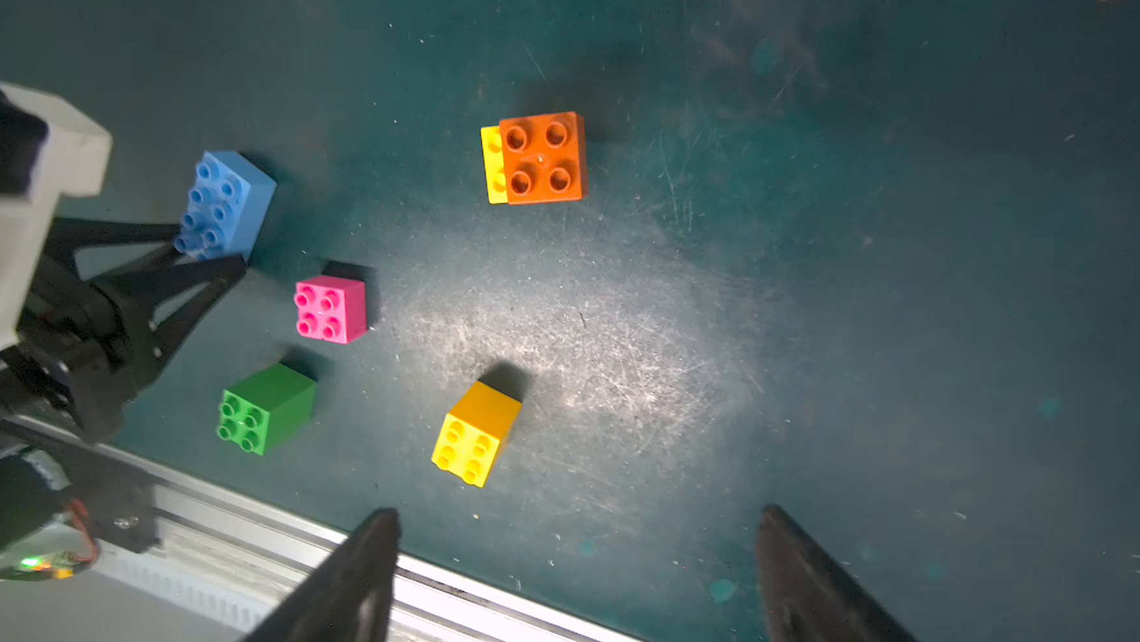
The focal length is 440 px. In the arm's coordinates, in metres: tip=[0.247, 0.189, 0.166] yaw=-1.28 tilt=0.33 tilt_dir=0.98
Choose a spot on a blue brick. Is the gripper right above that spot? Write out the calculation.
Blue brick: pixel (233, 190)
Going straight down, the gripper lands at: (624, 326)
Error right in the picture ≈ -0.226 m
Error up in the picture ≈ 0.068 m
Picture right, in the arm's axes = (cos(yaw), sin(yaw)) = (cos(-1.28), sin(-1.28)) = (0.287, -0.958)
Picture up, in the arm's axes = (-sin(yaw), cos(yaw)) = (0.958, 0.287)
Move = error right × picture right + error up × picture up = -0.226 × (0.287, -0.958) + 0.068 × (0.958, 0.287) = (0.000, 0.236) m
Goal = tip + move = (0.247, 0.189) + (0.000, 0.236) = (0.247, 0.425) m
Length of the move = √(0.000² + 0.236²) = 0.236 m
Lined up (within 0.02 m)? 0.236 ≥ 0.02, so no
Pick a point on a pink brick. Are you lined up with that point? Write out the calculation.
Pink brick: pixel (329, 298)
Going straight down, the gripper lands at: (624, 326)
Error right in the picture ≈ -0.169 m
Error up in the picture ≈ 0.011 m
Picture right, in the arm's axes = (cos(yaw), sin(yaw)) = (cos(-1.28), sin(-1.28)) = (0.287, -0.958)
Picture up, in the arm's axes = (-sin(yaw), cos(yaw)) = (0.958, 0.287)
Move = error right × picture right + error up × picture up = -0.169 × (0.287, -0.958) + 0.011 × (0.958, 0.287) = (-0.038, 0.165) m
Goal = tip + move = (0.247, 0.189) + (-0.038, 0.165) = (0.209, 0.354) m
Length of the move = √((-0.038)² + 0.165²) = 0.169 m
Lined up (within 0.02 m)? 0.169 ≥ 0.02, so no
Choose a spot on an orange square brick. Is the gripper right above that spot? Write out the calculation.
Orange square brick: pixel (545, 141)
Going straight down, the gripper lands at: (624, 326)
Error right in the picture ≈ -0.029 m
Error up in the picture ≈ 0.086 m
Picture right, in the arm's axes = (cos(yaw), sin(yaw)) = (cos(-1.28), sin(-1.28)) = (0.287, -0.958)
Picture up, in the arm's axes = (-sin(yaw), cos(yaw)) = (0.958, 0.287)
Move = error right × picture right + error up × picture up = -0.029 × (0.287, -0.958) + 0.086 × (0.958, 0.287) = (0.074, 0.052) m
Goal = tip + move = (0.247, 0.189) + (0.074, 0.052) = (0.321, 0.241) m
Length of the move = √(0.074² + 0.052²) = 0.090 m
Lined up (within 0.02 m)? 0.090 ≥ 0.02, so no
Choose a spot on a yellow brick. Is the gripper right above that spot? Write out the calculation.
Yellow brick: pixel (480, 420)
Going straight down, the gripper lands at: (624, 326)
Error right in the picture ≈ -0.076 m
Error up in the picture ≈ -0.047 m
Picture right, in the arm's axes = (cos(yaw), sin(yaw)) = (cos(-1.28), sin(-1.28)) = (0.287, -0.958)
Picture up, in the arm's axes = (-sin(yaw), cos(yaw)) = (0.958, 0.287)
Move = error right × picture right + error up × picture up = -0.076 × (0.287, -0.958) + (-0.047) × (0.958, 0.287) = (-0.067, 0.059) m
Goal = tip + move = (0.247, 0.189) + (-0.067, 0.059) = (0.180, 0.248) m
Length of the move = √((-0.067)² + 0.059²) = 0.089 m
Lined up (within 0.02 m)? 0.089 ≥ 0.02, so no
